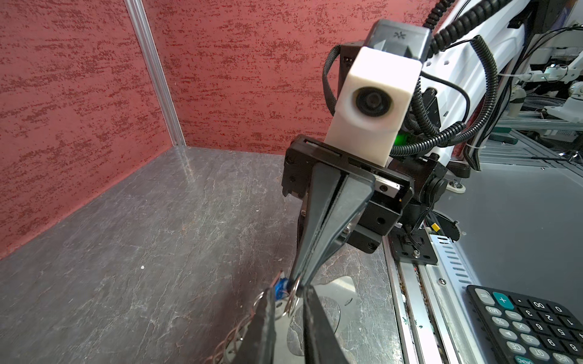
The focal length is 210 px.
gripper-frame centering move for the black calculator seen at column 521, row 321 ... right: 29.7 cm, down: 18.2 cm
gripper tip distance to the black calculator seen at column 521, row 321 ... 36.1 cm
